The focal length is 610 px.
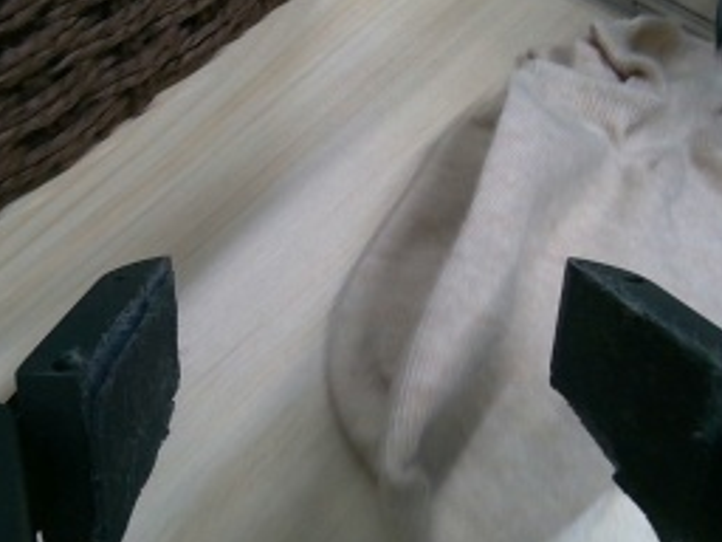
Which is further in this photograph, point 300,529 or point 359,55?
point 359,55

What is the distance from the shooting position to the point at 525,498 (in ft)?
0.443

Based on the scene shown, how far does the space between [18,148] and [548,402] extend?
0.133m

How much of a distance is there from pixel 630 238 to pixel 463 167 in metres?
0.047

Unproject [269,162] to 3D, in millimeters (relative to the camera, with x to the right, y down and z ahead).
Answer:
(-26, -30, 168)

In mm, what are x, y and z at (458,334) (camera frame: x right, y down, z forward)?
(21, 14, 139)

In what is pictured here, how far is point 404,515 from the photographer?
130 millimetres

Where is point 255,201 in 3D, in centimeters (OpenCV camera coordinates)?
(-2.8, -1.8, 16.1)

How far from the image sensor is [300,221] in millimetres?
160

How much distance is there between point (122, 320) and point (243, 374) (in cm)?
6.7

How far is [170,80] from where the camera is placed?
17.1 cm

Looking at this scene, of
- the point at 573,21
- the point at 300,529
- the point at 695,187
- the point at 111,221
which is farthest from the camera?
the point at 573,21

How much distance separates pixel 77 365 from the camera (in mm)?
63

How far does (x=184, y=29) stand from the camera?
0.530 feet

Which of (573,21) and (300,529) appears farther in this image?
(573,21)

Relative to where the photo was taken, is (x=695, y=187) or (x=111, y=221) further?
(x=695, y=187)

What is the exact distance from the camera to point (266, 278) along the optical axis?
15.1cm

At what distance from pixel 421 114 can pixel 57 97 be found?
0.101 meters

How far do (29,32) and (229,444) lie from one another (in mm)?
100

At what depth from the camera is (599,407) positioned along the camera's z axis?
0.294 feet

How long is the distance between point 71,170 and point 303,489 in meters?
0.100

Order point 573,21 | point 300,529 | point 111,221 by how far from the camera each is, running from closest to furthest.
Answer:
point 300,529 → point 111,221 → point 573,21

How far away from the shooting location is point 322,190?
0.166m
